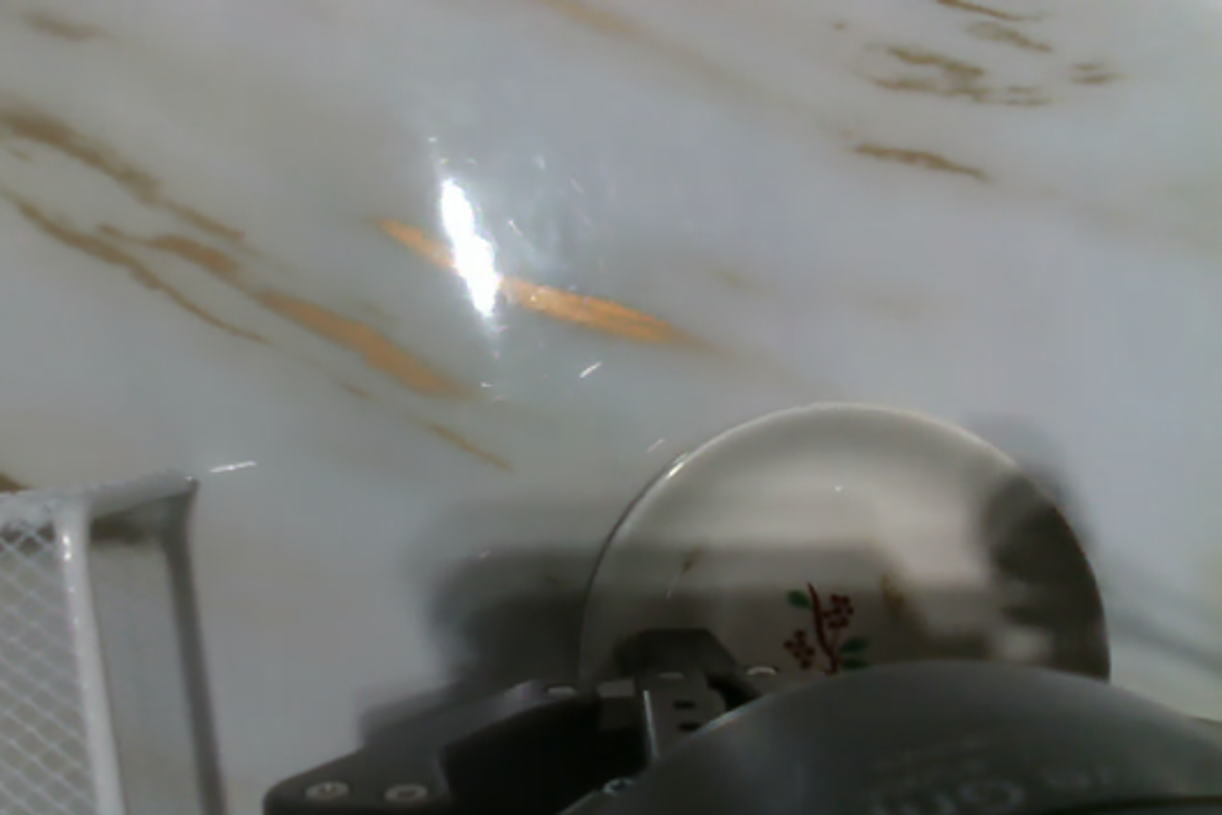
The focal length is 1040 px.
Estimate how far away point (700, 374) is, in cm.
22.2
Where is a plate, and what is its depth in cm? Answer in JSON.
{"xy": [845, 539], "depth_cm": 20.9}
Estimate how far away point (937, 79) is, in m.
0.222
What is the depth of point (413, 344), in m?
0.222
